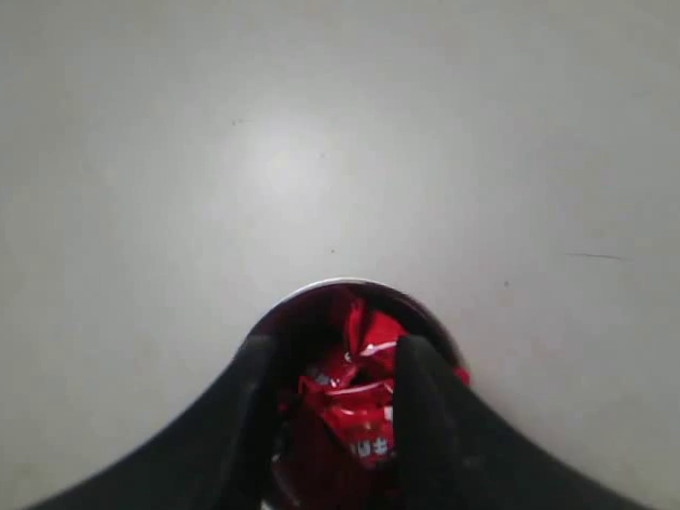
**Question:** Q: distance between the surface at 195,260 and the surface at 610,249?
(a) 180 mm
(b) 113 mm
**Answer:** (a) 180 mm

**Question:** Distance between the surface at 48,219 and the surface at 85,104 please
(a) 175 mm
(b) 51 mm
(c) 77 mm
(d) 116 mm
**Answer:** (c) 77 mm

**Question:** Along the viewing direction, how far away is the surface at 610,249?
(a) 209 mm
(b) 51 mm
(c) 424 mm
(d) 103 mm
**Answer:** (a) 209 mm

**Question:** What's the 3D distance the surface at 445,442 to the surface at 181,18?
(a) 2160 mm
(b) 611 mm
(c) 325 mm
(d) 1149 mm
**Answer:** (c) 325 mm

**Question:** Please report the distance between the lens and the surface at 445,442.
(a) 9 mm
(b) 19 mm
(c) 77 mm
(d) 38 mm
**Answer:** (c) 77 mm

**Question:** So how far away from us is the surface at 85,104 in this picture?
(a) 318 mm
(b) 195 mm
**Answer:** (a) 318 mm

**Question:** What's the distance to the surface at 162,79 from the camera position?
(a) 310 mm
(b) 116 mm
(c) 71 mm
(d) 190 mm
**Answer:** (a) 310 mm

